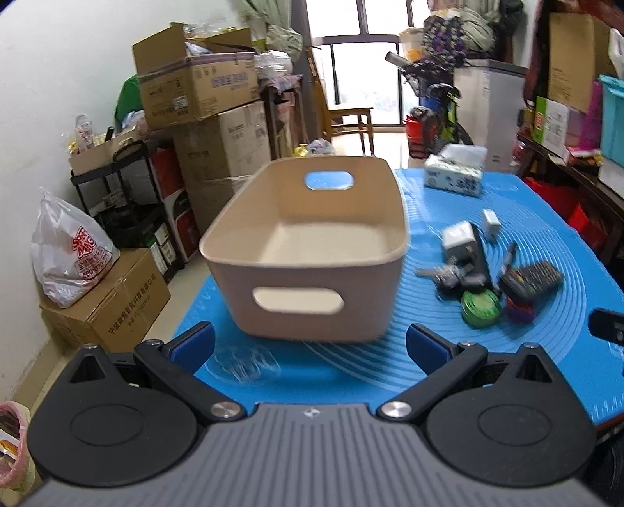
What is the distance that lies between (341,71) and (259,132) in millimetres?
2169

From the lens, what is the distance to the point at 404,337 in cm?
30.0

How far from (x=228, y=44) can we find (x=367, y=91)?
7.328 feet

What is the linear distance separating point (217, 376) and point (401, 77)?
333.0cm

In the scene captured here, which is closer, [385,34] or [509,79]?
[509,79]

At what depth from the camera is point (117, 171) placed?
2.651ft

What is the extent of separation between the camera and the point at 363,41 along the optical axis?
2481mm

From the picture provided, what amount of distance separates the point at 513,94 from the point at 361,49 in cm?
208.5

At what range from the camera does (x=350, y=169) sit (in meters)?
0.47

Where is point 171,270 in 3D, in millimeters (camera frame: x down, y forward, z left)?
(66, 1178, 627)

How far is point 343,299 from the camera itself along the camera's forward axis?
0.25 m

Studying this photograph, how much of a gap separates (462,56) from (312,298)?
5.115 feet

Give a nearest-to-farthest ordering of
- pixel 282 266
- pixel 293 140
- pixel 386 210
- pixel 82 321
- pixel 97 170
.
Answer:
pixel 282 266 < pixel 386 210 < pixel 82 321 < pixel 97 170 < pixel 293 140

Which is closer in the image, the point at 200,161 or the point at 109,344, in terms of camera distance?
the point at 109,344

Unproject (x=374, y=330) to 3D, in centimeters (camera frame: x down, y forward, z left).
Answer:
(7.6, 28.3, -6.2)

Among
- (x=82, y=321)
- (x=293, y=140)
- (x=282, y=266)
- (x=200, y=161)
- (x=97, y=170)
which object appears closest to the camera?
(x=282, y=266)

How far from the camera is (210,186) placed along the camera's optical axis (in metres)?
1.11

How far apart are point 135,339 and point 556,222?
1258 mm

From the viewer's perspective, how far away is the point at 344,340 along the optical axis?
0.29 meters

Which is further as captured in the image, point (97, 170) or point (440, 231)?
point (97, 170)

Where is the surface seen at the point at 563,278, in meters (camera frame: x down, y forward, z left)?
(0.033, 0.303, -0.360)

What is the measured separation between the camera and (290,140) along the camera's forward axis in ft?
5.87

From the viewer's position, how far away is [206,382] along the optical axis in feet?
0.90
